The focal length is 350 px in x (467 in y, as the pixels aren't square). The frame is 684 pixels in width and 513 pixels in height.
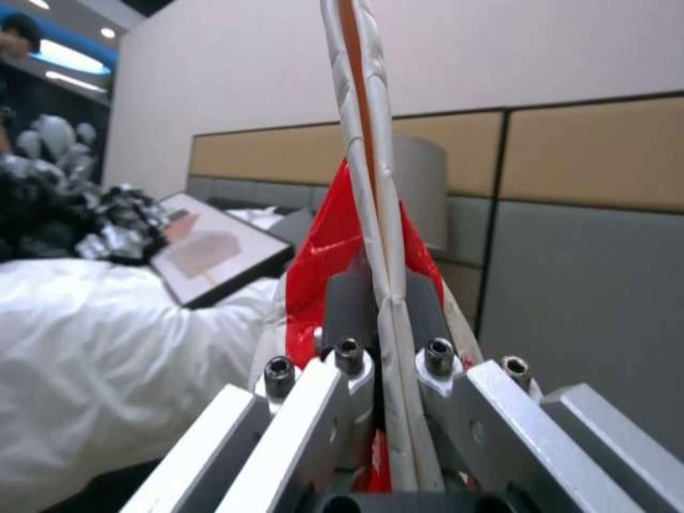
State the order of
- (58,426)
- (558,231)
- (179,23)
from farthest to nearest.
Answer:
(179,23) → (558,231) → (58,426)

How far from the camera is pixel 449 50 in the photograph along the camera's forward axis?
4.162 feet

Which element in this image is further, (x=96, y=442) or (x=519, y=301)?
(x=519, y=301)

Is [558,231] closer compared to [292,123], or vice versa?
[558,231]

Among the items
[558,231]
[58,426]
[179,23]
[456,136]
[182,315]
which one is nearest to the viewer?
[58,426]

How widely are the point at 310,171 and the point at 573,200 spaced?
106.3 cm

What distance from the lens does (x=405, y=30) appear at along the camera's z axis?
4.577 ft

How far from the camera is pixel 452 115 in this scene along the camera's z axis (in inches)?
47.15

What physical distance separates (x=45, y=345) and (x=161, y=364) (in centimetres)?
18.9

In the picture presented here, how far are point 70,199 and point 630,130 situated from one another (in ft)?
5.448

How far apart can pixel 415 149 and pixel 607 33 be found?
1.908ft

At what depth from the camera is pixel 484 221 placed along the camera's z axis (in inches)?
43.45

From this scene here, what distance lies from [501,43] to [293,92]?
1.003 meters

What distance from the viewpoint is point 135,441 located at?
69.4 cm

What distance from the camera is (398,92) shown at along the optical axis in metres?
1.403

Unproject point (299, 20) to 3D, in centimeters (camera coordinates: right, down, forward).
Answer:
(-21.6, -91.7, 177.4)

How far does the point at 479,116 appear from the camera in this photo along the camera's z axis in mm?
1128

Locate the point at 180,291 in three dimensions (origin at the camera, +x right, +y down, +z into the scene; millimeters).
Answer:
(-414, 65, 887)

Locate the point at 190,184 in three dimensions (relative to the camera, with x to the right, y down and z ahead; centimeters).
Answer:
(-103.9, -37.8, 237.5)

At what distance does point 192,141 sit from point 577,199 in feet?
7.520

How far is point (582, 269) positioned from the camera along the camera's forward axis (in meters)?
0.915

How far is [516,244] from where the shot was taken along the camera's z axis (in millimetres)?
1036

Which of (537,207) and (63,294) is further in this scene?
(537,207)
